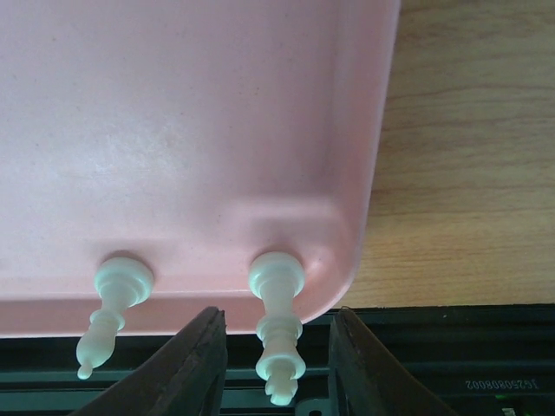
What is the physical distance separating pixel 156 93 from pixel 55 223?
0.191ft

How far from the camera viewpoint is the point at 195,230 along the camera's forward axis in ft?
0.364

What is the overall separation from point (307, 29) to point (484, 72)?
48 millimetres

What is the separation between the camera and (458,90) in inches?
3.51

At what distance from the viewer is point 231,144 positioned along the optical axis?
0.094 metres

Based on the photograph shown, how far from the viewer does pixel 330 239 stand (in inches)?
4.38

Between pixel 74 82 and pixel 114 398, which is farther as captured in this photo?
pixel 74 82

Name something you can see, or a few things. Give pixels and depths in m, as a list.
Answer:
- black rail [451,364]: 0.161 m

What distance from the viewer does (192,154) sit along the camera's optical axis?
0.096m

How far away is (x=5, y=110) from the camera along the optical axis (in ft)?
0.288

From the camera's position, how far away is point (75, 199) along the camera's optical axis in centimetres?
10.4

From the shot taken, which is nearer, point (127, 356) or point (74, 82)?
point (74, 82)

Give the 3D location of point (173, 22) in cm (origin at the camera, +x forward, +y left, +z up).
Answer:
(7.7, 2.4, 4.2)

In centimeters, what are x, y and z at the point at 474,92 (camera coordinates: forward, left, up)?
(8.9, -5.2, 3.1)

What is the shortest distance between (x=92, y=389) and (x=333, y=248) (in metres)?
0.154

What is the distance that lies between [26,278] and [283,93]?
0.376 feet

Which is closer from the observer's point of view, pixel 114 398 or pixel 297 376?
pixel 114 398

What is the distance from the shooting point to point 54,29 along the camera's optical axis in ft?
0.253
